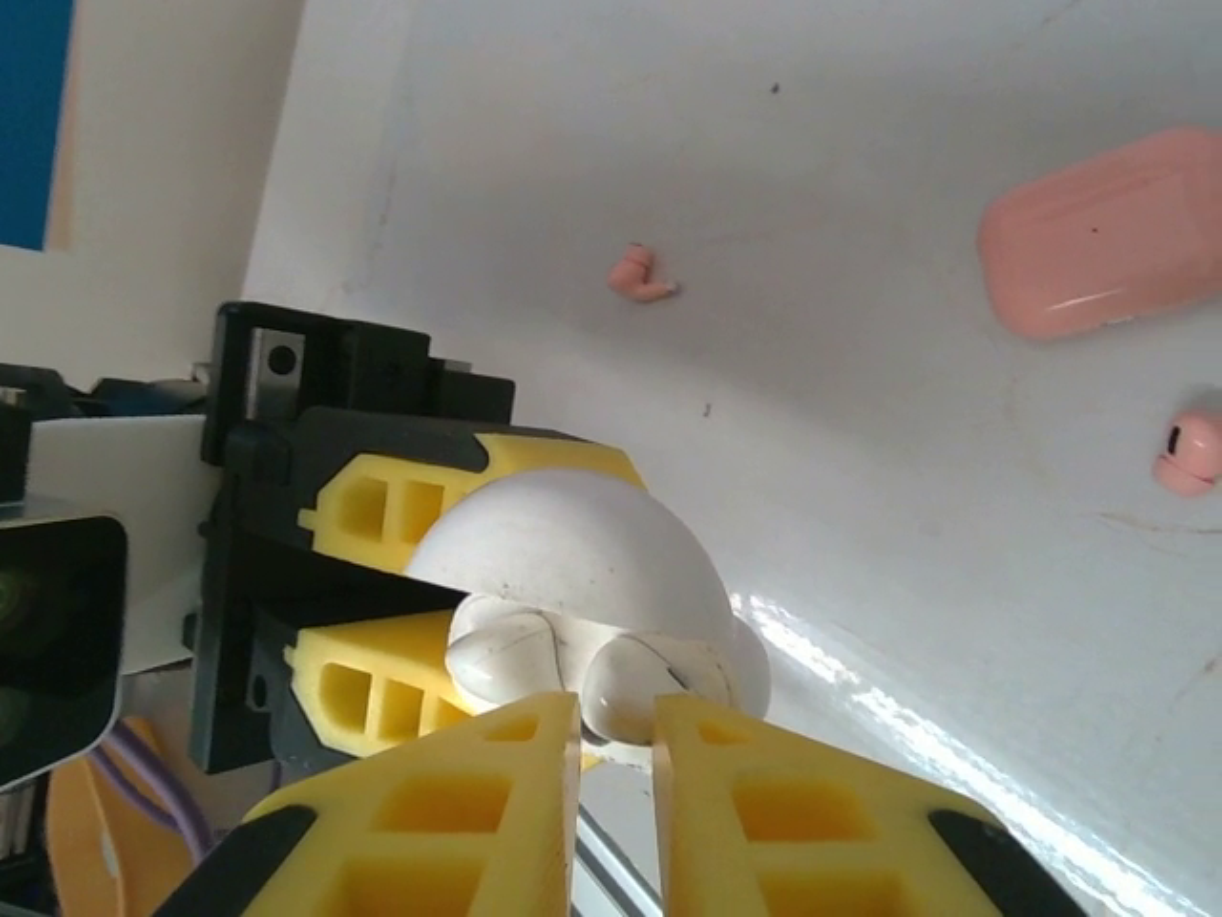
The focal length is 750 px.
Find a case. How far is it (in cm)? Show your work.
Location: (1108, 234)
Opposite edges: (1091, 161), (1130, 318)
Size in pixels = sqrt((1130 - 1091)^2 + (318 - 161)^2) = 162 px
Actual size: about 4.2 cm
Depth = focal length * actual size / size in pixels = 750 * 4.2 / 162 = 19.4 cm
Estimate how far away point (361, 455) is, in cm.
12.8
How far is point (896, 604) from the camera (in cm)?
24.5
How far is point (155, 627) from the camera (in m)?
0.152
